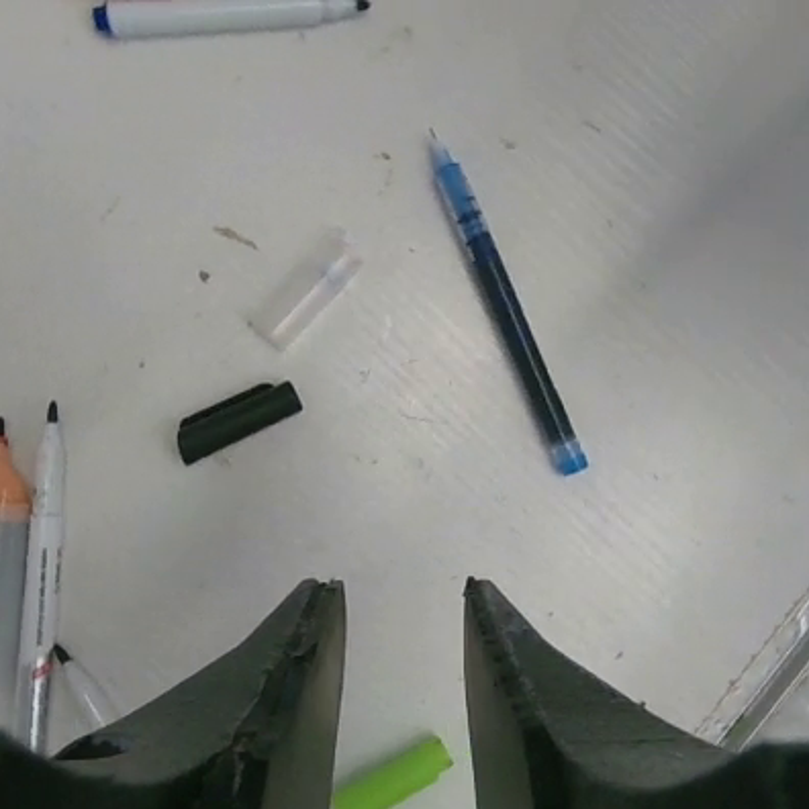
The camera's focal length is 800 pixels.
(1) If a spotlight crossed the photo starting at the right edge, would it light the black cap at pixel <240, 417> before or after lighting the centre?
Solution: after
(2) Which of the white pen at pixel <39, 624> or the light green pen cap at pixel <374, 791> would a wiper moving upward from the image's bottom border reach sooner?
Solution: the light green pen cap
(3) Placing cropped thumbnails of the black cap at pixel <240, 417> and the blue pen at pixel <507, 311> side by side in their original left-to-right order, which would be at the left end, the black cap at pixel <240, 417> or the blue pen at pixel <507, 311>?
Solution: the black cap
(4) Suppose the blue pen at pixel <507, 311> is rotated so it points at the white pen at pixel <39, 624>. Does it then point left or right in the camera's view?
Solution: left
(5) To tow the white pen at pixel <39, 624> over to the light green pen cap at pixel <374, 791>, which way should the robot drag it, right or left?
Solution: right
